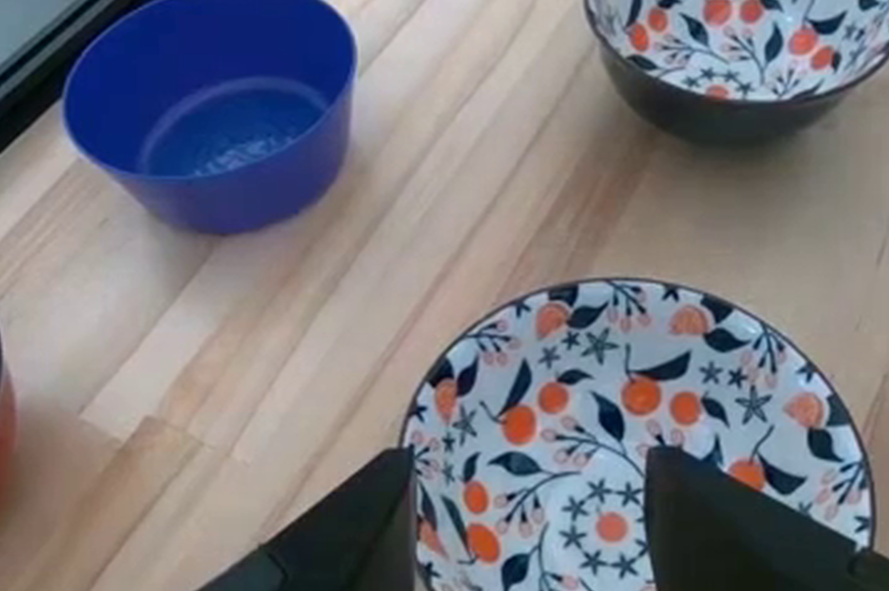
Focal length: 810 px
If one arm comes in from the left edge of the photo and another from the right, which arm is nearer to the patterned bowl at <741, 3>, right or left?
Right.
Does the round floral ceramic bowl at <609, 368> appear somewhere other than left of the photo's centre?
Yes.
